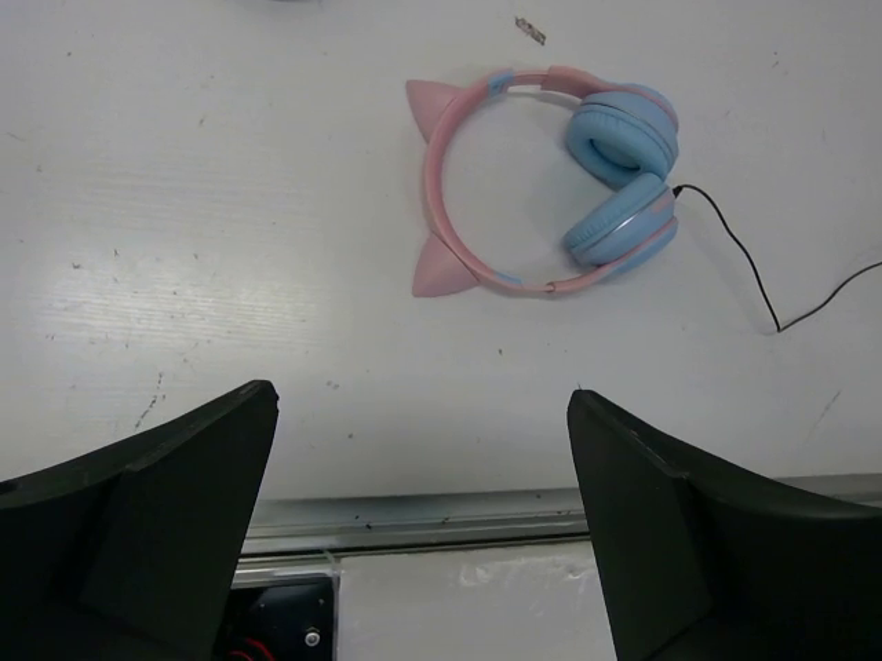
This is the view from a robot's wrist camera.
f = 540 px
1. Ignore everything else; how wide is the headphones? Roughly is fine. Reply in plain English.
185 millimetres, roughly.
